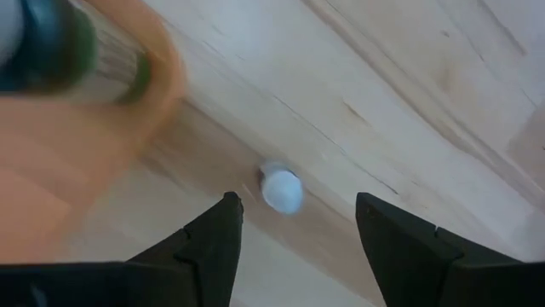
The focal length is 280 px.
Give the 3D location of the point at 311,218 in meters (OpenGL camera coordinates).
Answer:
(0.023, -0.038, -0.167)

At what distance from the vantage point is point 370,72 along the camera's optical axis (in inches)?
6.24

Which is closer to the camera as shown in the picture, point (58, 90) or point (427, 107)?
point (58, 90)

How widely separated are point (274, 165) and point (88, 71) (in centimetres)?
10.0

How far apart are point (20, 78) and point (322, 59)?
12.9cm

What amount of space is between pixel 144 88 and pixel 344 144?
112 mm

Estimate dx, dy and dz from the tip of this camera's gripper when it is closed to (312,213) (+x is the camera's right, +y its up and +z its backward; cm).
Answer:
(1.3, -1.6, -5.8)

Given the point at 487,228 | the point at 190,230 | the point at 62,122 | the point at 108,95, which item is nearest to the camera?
the point at 190,230

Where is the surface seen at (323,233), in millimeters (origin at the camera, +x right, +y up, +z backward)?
(30, -48, -170)

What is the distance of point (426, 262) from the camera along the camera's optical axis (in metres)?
0.065

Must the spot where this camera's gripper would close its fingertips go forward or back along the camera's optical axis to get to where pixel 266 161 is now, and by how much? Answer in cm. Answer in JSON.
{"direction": "forward", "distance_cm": 4.8}

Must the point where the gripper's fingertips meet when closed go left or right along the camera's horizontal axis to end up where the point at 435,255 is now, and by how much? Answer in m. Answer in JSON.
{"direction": "right", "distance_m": 0.026}

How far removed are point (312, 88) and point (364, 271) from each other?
0.121 m

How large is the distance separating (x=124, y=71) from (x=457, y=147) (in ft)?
0.624

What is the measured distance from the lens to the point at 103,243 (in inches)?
5.88

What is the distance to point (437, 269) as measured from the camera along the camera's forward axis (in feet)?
0.202

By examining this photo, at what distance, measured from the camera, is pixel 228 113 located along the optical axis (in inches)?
5.89

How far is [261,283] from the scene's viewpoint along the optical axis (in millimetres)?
169

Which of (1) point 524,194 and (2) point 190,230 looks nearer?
(2) point 190,230

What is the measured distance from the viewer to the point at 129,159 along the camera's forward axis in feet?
0.475

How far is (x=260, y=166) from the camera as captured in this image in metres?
0.157

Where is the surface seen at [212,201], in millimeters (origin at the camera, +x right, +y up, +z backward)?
(-34, -26, -156)

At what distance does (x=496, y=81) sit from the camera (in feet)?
0.566

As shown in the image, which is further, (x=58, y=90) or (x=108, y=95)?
(x=108, y=95)

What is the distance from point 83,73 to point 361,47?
13.5 centimetres

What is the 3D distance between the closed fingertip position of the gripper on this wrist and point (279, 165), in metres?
0.052

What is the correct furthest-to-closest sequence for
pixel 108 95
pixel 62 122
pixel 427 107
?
1. pixel 427 107
2. pixel 62 122
3. pixel 108 95
